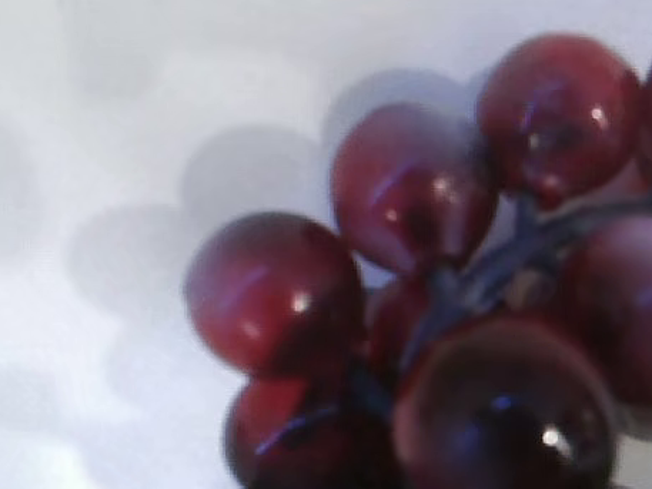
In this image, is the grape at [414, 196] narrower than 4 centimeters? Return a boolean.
True
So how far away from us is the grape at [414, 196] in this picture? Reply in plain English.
I'd estimate 8.2 centimeters.
